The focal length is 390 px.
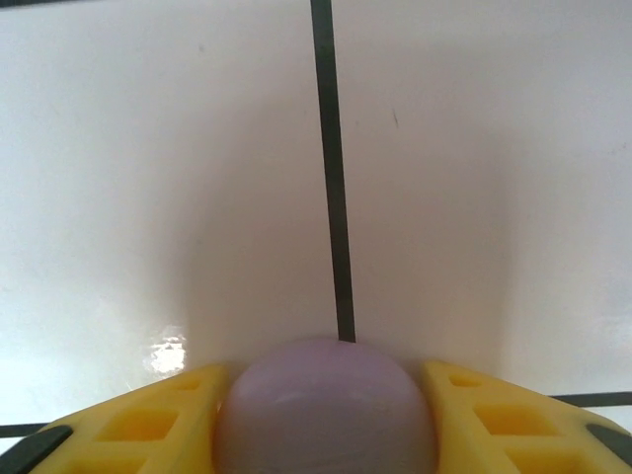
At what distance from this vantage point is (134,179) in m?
0.084

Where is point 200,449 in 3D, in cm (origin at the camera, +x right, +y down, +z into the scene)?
(-2.1, 3.9, 7.2)

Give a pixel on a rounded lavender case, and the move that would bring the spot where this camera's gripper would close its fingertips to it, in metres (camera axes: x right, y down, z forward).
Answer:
(326,420), offset (0.000, 0.000, -0.017)

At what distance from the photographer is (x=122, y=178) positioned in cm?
8.4

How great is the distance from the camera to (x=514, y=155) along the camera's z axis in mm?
80

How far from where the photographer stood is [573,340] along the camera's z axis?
9.1cm

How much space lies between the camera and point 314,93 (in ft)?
0.258

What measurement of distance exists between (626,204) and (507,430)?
0.054m

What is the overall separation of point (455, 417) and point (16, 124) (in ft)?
0.345

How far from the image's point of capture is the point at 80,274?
0.090 m

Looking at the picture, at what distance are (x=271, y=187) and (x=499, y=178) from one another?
0.158ft

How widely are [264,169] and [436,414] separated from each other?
0.061m

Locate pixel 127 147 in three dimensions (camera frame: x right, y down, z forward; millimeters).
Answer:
(-40, -20, 83)

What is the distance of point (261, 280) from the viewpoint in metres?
0.089

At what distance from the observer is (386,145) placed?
81mm
